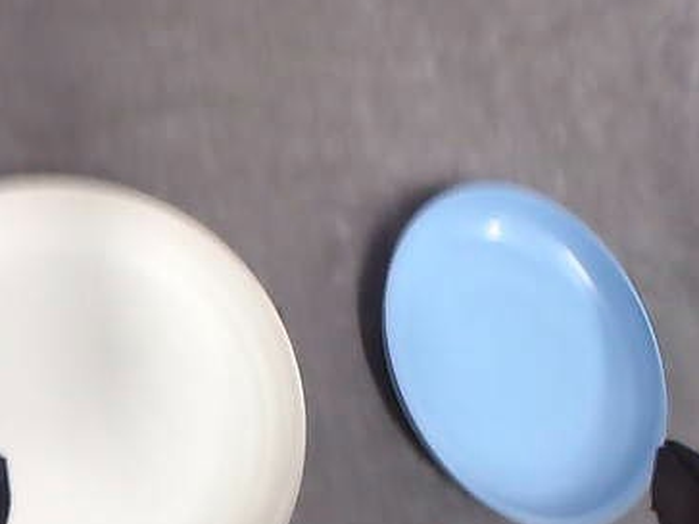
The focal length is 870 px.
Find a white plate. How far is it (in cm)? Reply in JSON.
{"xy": [58, 323], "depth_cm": 38.6}
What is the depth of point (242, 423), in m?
0.41
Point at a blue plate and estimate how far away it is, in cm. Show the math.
Location: (519, 333)
Endpoints: (443, 195), (607, 523)
Span in pixels = √((607 − 443)² + (523 − 195)²) = 367 px
Actual span ≈ 19.8 cm
Distance = focal length × actual span ÷ span in pixels = 870 × 19.8 ÷ 367 = 46.9 cm
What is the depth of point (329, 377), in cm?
44.4
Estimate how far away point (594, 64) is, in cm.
66.5
